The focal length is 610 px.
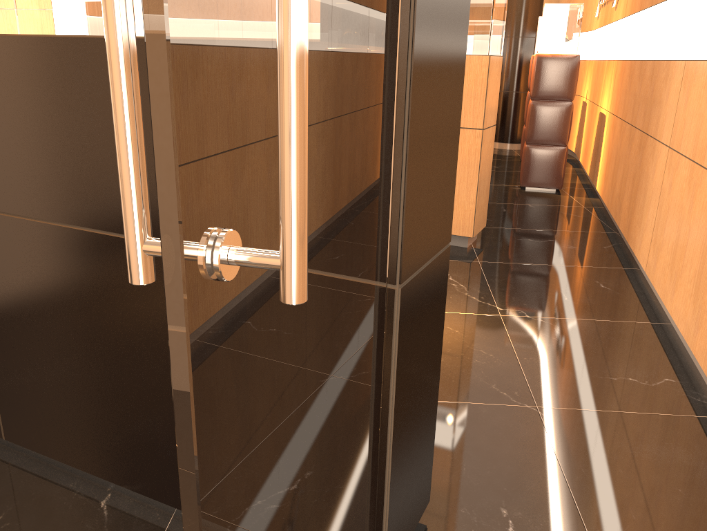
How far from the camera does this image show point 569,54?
6.57 meters

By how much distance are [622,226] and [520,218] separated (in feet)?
3.32

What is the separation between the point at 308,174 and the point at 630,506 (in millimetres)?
1901

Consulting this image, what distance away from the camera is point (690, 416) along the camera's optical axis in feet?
8.60

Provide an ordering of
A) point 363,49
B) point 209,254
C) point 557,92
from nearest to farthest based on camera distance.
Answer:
point 209,254 → point 363,49 → point 557,92

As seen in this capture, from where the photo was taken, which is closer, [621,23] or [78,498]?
[78,498]

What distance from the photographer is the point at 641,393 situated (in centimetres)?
280

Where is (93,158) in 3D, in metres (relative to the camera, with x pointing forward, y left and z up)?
(1.66, 0.70, 0.29)

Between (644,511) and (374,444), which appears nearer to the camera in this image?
(374,444)

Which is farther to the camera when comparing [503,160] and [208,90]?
[503,160]

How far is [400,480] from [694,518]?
1.12 meters

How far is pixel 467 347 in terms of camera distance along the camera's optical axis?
3192mm

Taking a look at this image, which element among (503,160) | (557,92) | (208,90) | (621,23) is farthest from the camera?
(503,160)

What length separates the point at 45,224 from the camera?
182cm

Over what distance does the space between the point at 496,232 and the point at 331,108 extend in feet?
15.4

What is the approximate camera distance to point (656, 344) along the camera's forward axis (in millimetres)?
3285

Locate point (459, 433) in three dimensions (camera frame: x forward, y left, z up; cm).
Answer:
(246, -43, -67)

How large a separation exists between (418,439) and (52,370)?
1.21m

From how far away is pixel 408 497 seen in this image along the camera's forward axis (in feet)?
5.71

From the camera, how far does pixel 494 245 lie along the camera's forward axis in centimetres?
497

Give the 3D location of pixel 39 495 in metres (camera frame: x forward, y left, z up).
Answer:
(2.05, 1.05, -0.77)

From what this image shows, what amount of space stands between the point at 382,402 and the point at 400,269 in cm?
34

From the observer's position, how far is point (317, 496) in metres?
0.96
